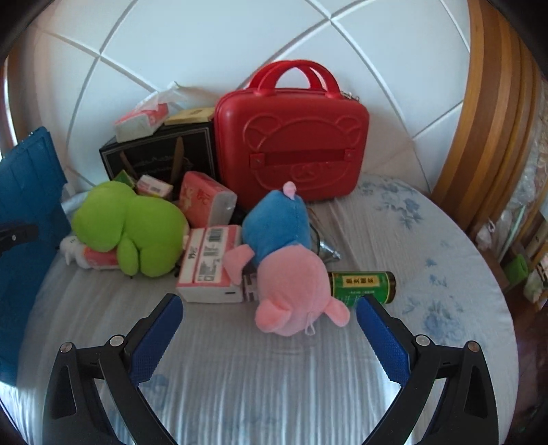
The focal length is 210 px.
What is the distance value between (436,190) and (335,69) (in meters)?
0.504

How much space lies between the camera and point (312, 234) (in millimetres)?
315

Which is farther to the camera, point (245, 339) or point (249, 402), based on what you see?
point (245, 339)

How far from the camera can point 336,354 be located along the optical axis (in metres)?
0.239

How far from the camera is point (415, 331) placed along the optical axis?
24.8 cm

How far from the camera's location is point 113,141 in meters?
0.344

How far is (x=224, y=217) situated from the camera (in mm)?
370

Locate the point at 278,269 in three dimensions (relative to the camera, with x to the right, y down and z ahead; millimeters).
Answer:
(8, 36, 211)

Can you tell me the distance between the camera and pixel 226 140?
320 millimetres

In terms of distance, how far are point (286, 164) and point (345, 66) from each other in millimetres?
315

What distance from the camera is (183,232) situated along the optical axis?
1.043 ft

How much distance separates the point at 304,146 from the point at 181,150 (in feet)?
0.804

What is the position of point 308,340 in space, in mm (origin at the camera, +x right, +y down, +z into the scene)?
(52, 144, 257)

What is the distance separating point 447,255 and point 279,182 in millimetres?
411

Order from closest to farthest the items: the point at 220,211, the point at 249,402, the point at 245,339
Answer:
the point at 249,402 → the point at 245,339 → the point at 220,211

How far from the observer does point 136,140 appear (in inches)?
13.31

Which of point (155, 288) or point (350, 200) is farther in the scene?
point (350, 200)

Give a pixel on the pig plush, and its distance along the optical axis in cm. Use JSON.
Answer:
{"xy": [287, 273], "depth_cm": 20.5}
